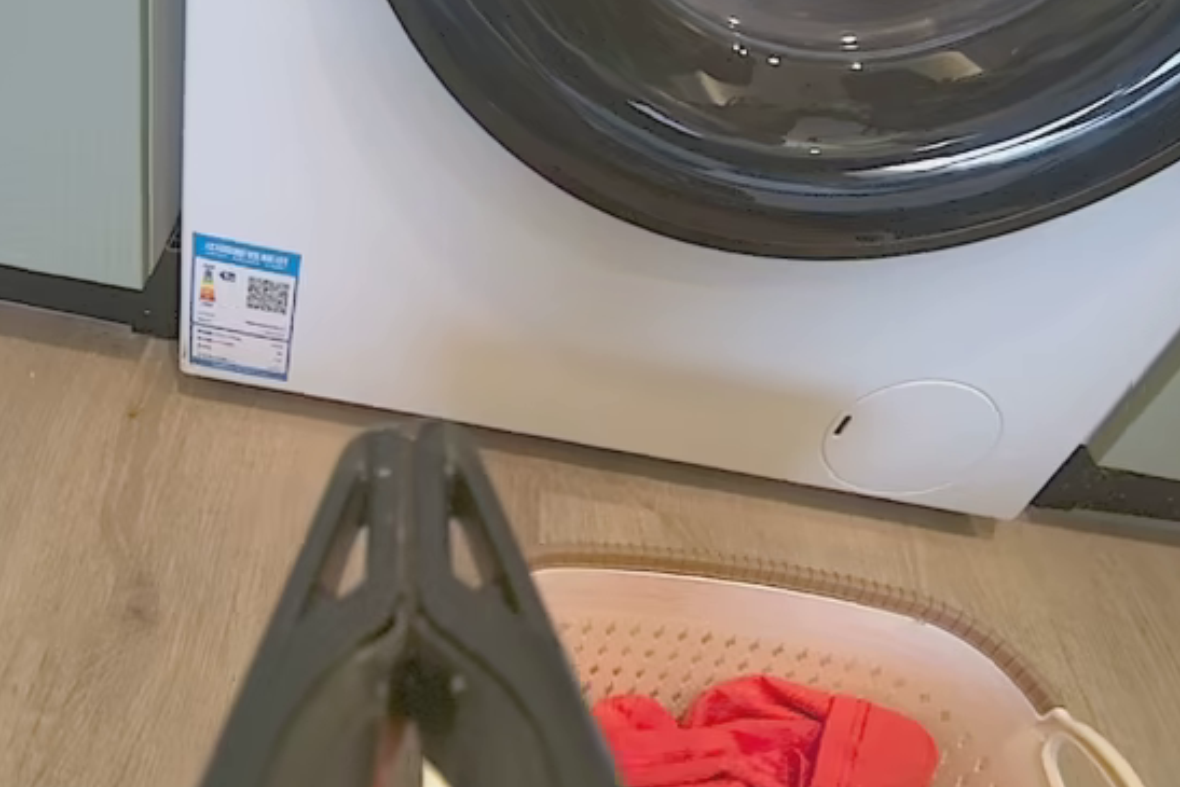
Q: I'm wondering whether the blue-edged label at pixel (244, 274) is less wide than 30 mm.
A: No.
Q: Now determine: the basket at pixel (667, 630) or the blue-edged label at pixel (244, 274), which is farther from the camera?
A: The blue-edged label.
